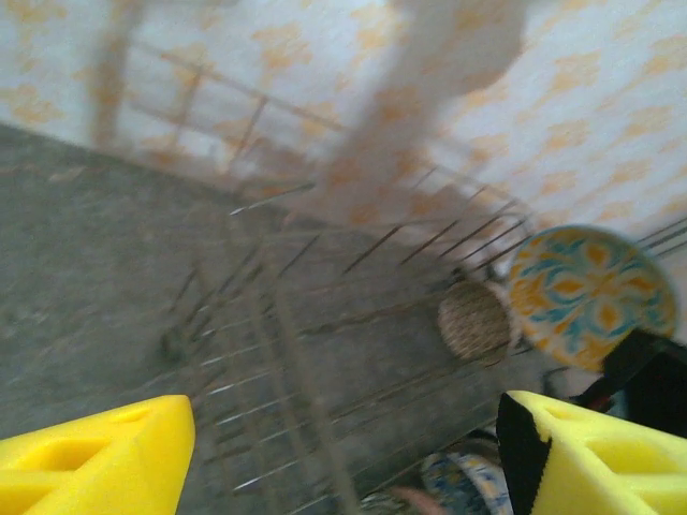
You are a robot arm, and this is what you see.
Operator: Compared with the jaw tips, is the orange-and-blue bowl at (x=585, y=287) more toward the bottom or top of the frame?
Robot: top
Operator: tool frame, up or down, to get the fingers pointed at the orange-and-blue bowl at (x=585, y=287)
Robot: down
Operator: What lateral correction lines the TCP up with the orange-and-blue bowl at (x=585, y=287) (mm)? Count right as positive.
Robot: 199
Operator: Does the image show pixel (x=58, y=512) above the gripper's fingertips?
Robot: no
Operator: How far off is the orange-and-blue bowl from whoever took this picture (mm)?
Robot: 345
